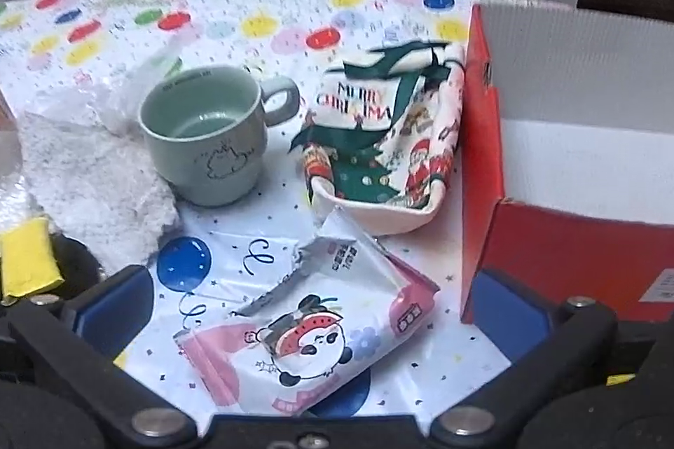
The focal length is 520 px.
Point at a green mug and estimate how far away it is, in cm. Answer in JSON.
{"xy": [195, 104], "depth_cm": 39.5}
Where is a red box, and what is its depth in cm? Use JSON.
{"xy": [643, 167], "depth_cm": 37.2}
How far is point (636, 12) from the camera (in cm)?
213.3
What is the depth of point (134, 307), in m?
0.12
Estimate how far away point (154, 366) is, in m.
0.28
